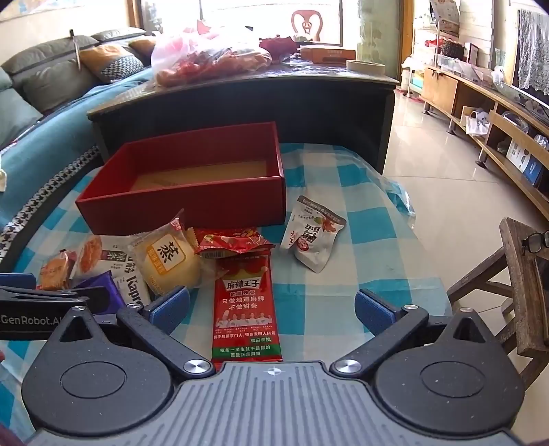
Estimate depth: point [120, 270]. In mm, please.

254

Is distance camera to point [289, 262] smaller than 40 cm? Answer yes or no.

Yes

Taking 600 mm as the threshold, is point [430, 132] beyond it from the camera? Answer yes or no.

Yes

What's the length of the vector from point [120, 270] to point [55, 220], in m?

0.252

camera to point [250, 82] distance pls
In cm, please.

38.0

